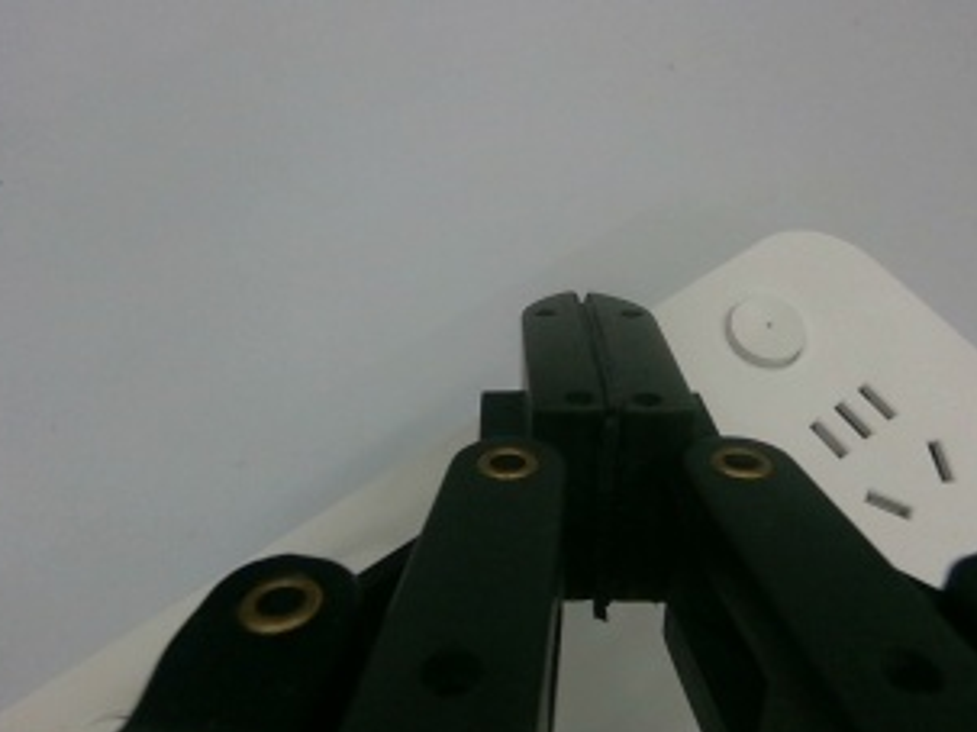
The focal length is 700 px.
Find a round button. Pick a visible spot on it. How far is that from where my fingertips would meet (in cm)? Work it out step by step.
Where the fingertips would meet: pixel (594, 399), depth: about 11.2 cm
Round button: pixel (765, 333), depth: about 13.3 cm
Ahead = object depth - fingertip depth = 13.3 - 11.2 = 2.1 cm
Right of the fingertips: about 3.4 cm
Down from the fingertips: about -1.2 cm
Total distance = sqrt(ahead^2 + right^2 + down^2) = sqrt(2.1^2 + 3.4^2 + (-1.2)^2) = 4.2 cm
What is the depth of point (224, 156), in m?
0.20
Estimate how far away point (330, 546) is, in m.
0.11
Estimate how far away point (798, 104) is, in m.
0.21
